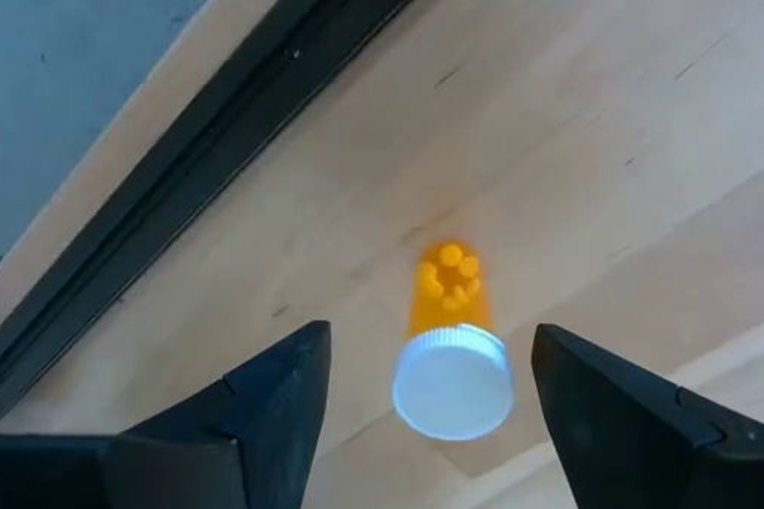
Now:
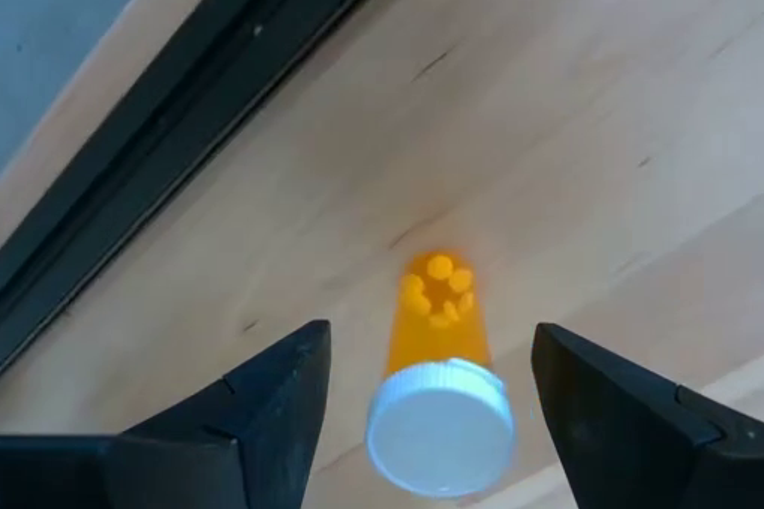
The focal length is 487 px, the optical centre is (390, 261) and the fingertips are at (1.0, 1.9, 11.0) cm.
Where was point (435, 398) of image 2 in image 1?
[446, 355]
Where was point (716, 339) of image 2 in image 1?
[700, 319]
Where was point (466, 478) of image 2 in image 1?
[473, 423]
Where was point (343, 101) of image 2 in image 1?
[366, 113]
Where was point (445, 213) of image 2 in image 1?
[454, 211]
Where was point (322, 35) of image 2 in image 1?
[349, 57]
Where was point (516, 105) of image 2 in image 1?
[516, 114]
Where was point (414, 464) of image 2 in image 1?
[431, 412]
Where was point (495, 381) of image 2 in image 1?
[496, 341]
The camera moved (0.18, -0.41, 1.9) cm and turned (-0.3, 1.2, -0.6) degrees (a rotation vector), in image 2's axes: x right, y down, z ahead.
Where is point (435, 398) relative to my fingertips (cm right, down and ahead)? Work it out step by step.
Match in image 1: (446, 355)
Lens distortion: small
Corrected for the turn = (446, 355) rotated by (0.3, -1.2, 0.6) degrees = (435, 353)
Parallax in y = 353 - 398 = -45 px
Pixels from centre = 353 - 261 = 92 px
Depth = (focal length × move down - pixels from centre × move ahead) / parallax = (487 × (-0.41) - 92 × 1.9) / (-45) = (-199.67 - 174.8) / (-45) = -374.47 / (-45) = 8.3 cm
Right of the camera = (x - centre x) × depth / focal length = (435 - 390) × 8.3 / 487 = 0.8 cm
Down from the camera = (y - centre y) × depth / focal length = (398 - 261) × 8.3 / 487 = 2.3 cm
Offset = (right, down, depth) - fingertips = (0.8, 2.3, 8.3) - (1.0, 1.9, 11.0) = (-0.2, 0.4, -2.7) cm
Would closing now pinch that exact spot? maybe
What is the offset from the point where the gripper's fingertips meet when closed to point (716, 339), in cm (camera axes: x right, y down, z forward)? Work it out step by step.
Match in image 1: (700, 319)
Lens distortion: small
Corrected for the turn = (700, 319) rotated by (0.3, -1.2, 0.6) degrees = (685, 319)
Parallax in x = 685 - 716 = -31 px
Pixels from centre = 685 - 390 = 295 px
Depth = (focal length × move right - pixels from centre × move ahead) / parallax = (487 × 0.18 - 295 × 1.9) / (-31) = (87.66 - 560.5) / (-31) = -472.84 / (-31) = 15.3 cm
Right of the camera = (x - centre x) × depth / focal length = (716 - 390) × 15.3 / 487 = 10.2 cm
Down from the camera = (y - centre y) × depth / focal length = (339 - 261) × 15.3 / 487 = 2.5 cm
Offset = (right, down, depth) - fingertips = (10.2, 2.5, 15.3) - (1.0, 1.9, 11.0) = (9.2, 0.6, 4.3) cm
Would closing now pinch that exact spot? no
